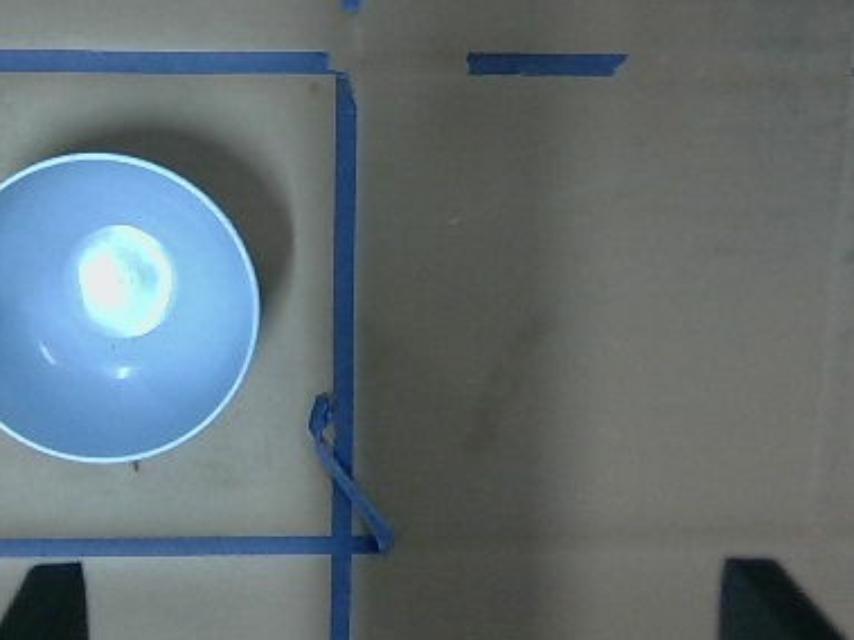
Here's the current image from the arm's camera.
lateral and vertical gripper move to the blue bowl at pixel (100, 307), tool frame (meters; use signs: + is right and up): (-0.120, -0.029)
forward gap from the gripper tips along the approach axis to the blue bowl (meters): 0.330
